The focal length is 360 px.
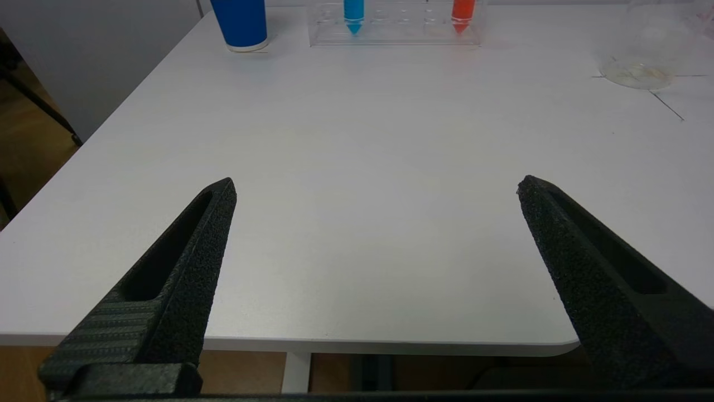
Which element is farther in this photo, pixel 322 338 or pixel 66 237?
pixel 66 237

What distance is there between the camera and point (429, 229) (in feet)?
0.86

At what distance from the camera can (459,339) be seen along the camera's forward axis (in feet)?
0.67

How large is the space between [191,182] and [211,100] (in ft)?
0.46

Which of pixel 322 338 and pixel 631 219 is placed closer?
pixel 322 338

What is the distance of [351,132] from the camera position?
1.157 ft

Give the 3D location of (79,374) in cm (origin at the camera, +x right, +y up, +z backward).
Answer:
(-4.7, -3.1, -6.2)

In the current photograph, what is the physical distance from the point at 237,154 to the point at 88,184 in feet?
0.42

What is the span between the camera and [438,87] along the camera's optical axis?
41.2 centimetres

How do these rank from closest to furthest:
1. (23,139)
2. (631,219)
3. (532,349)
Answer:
(532,349), (631,219), (23,139)

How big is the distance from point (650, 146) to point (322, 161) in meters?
0.30

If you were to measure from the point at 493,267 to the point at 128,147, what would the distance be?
341 mm

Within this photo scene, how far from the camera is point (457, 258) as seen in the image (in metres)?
0.24

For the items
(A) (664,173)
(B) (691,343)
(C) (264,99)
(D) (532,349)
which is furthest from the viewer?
(C) (264,99)

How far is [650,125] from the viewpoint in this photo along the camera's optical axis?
348 millimetres

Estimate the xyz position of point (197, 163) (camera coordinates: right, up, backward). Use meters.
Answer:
(-0.141, 0.032, -0.326)

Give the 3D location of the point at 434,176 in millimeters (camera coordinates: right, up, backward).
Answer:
(68, 18, -304)

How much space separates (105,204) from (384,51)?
37.3cm

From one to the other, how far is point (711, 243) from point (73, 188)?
49.3 cm

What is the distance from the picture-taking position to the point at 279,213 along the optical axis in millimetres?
279

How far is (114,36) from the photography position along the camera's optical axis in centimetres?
73.9

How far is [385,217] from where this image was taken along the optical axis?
273 mm

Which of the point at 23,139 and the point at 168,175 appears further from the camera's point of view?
the point at 23,139
